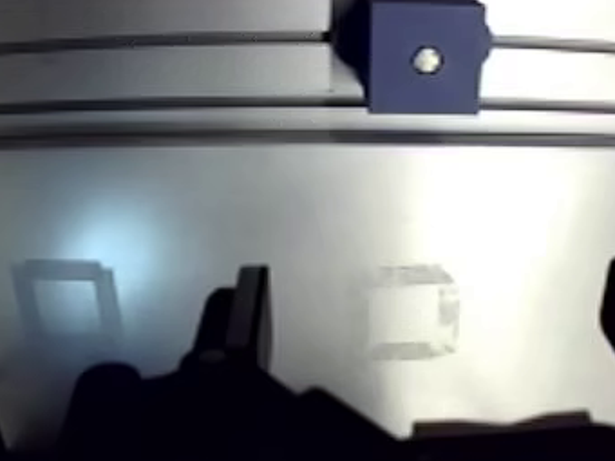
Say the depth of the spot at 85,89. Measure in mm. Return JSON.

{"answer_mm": 514}

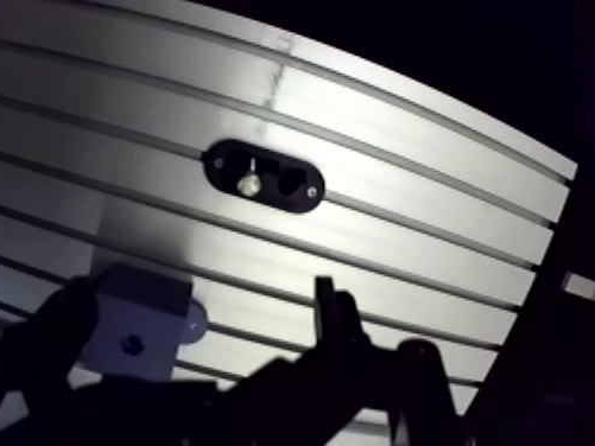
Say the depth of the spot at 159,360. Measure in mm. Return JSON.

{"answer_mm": 340}

